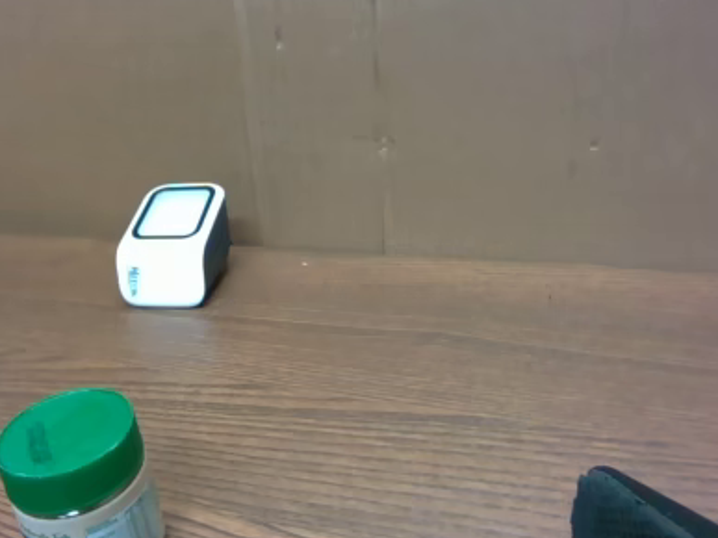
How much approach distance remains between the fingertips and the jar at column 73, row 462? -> about 5.2 in
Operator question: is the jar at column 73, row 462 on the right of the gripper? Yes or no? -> no
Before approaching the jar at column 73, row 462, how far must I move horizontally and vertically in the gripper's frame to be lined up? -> 3.7 in left, then 4.5 in down
